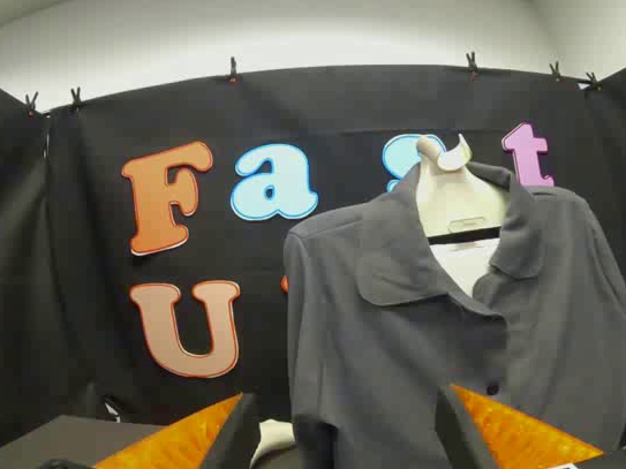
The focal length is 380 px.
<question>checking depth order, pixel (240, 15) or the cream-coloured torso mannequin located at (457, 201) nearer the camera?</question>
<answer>the cream-coloured torso mannequin located at (457, 201)</answer>
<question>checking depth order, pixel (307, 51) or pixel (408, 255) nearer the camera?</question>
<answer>pixel (408, 255)</answer>
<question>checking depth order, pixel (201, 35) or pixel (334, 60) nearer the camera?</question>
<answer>pixel (334, 60)</answer>
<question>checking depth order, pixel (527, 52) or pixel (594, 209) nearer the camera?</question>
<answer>pixel (594, 209)</answer>
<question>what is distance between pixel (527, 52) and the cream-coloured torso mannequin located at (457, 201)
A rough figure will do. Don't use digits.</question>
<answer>two hundred four centimetres</answer>
